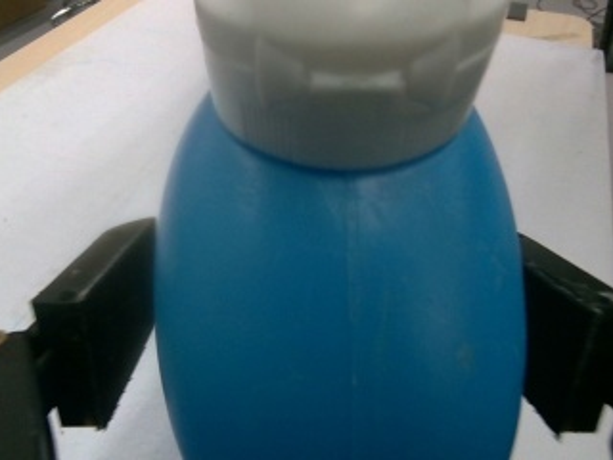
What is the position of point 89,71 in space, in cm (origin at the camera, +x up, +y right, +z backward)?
(15.6, -21.5, -39.0)

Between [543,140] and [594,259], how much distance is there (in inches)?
4.40

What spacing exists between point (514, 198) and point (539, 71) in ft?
0.577

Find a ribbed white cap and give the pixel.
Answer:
[355,79]

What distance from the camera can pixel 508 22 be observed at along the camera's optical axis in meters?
0.490

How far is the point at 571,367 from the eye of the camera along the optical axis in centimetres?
7.3

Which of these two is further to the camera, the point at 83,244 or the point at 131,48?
the point at 131,48

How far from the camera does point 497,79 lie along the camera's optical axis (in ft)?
1.270

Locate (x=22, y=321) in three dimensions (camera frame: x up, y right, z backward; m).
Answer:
(-0.051, -0.160, -0.219)

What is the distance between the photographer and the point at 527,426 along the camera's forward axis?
0.198 metres

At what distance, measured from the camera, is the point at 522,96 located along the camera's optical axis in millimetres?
371

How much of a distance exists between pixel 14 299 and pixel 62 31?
404mm

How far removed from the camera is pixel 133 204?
0.917 ft

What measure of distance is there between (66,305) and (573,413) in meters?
0.086

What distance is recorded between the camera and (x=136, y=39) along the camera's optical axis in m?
0.433

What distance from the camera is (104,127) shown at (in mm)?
333

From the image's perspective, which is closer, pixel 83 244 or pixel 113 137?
pixel 83 244

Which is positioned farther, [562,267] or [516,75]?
[516,75]
